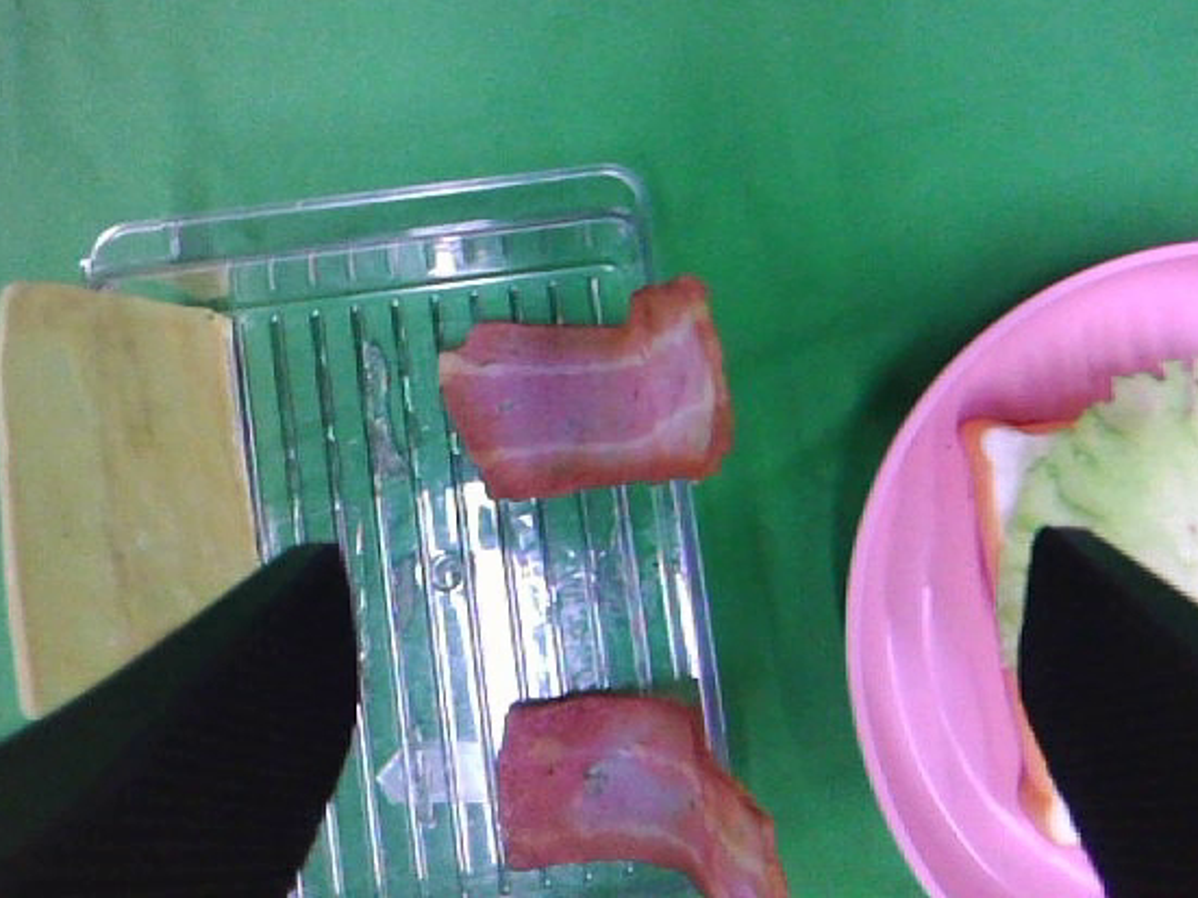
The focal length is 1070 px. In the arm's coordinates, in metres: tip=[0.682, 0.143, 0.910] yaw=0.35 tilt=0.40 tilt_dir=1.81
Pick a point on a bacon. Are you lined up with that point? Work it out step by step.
Bacon: at (559, 409)
Where the gripper would land: (642, 474)
Error right in the image ≈ -0.022 m
Error up in the image ≈ 0.015 m
Image right, in the arm's axes = (cos(yaw), sin(yaw)) = (cos(0.35), sin(0.35)) = (0.939, 0.343)
Image up, in the arm's axes = (-sin(yaw), cos(yaw)) = (-0.343, 0.939)
Move = error right · image right + error up · image up = -0.022 · (0.939, 0.343) + 0.015 · (-0.343, 0.939) = (-0.026, 0.007) m
New position = tip + move = (0.682, 0.143) + (-0.026, 0.007) = (0.656, 0.150) m
Length of the move = √((-0.026)² + 0.007²) = 0.027 m
Lined up (within 0.02 m)? 0.027 ≥ 0.02, so no
